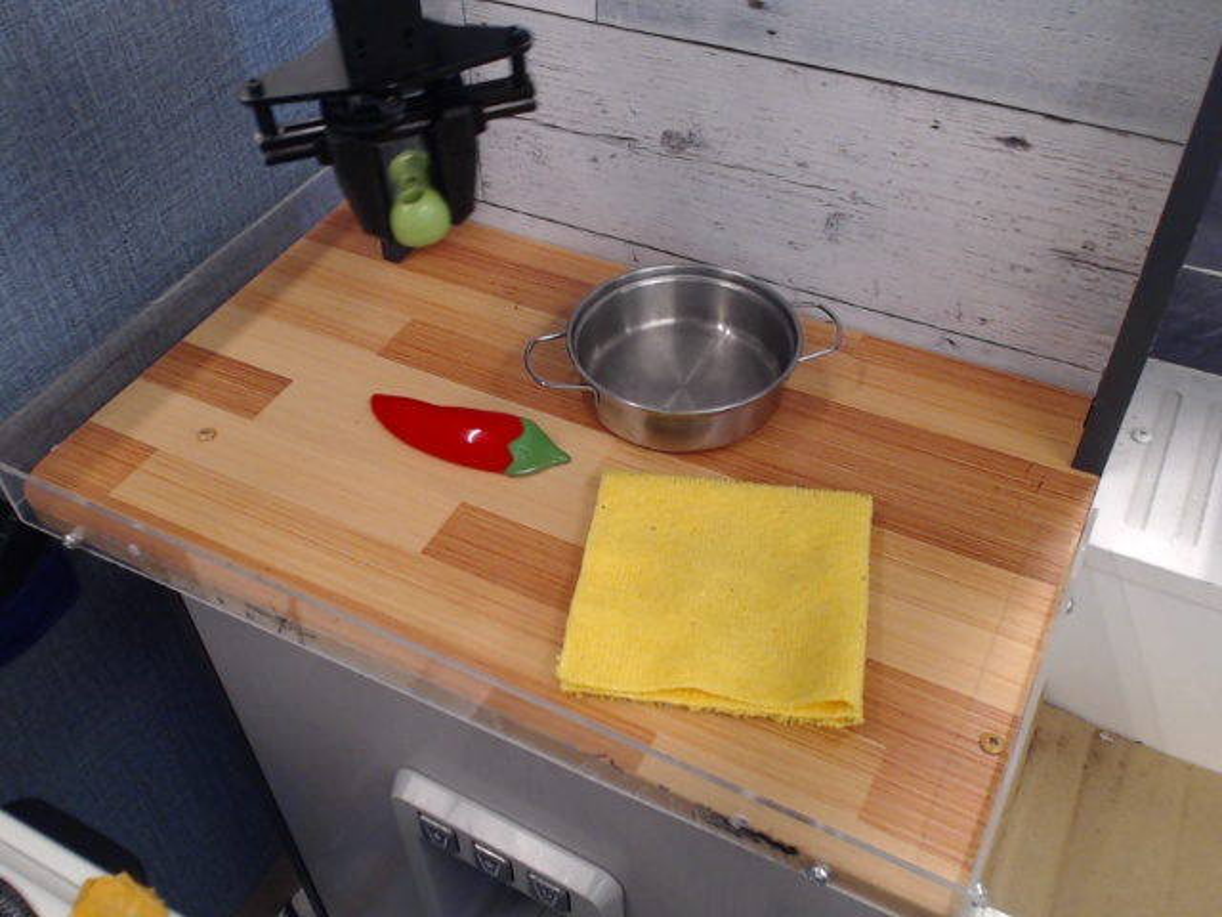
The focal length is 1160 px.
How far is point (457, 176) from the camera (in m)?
0.432
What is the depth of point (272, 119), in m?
0.406
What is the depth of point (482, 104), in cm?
42.3
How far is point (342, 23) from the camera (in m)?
0.378
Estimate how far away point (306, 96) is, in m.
0.396
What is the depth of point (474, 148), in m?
0.424
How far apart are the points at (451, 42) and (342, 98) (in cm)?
4.3
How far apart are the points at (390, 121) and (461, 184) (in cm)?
3.5
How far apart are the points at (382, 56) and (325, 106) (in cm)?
3.3
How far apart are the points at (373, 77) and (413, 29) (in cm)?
2.2
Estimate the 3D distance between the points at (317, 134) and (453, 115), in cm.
4.9
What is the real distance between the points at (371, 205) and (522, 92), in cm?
6.9
